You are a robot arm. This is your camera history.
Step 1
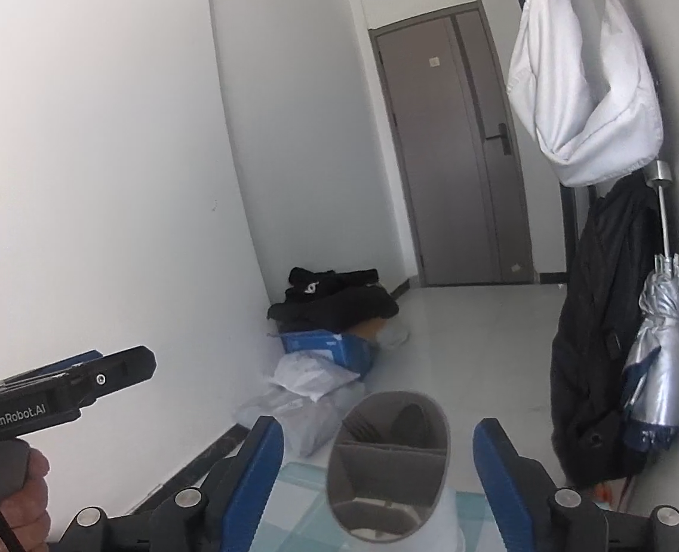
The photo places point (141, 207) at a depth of one hundred six centimetres.
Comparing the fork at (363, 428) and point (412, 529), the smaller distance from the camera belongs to point (412, 529).
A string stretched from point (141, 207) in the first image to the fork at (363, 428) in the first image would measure one hundred seven centimetres.
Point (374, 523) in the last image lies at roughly twenty-five centimetres from the camera.
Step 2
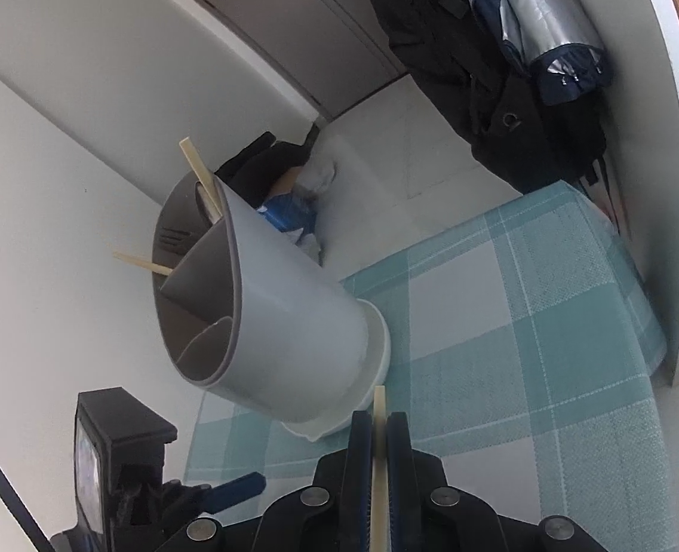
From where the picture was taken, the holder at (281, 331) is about twenty centimetres away.
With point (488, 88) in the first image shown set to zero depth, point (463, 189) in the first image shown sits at thirty-three centimetres.
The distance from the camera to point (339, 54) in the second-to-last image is two hundred twelve centimetres.
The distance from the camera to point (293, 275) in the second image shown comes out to twenty-one centimetres.
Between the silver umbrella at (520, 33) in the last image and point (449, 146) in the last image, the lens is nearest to the silver umbrella at (520, 33) in the last image.
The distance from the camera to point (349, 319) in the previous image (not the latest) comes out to one hundred forty-four centimetres.
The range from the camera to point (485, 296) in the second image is twenty-two centimetres.
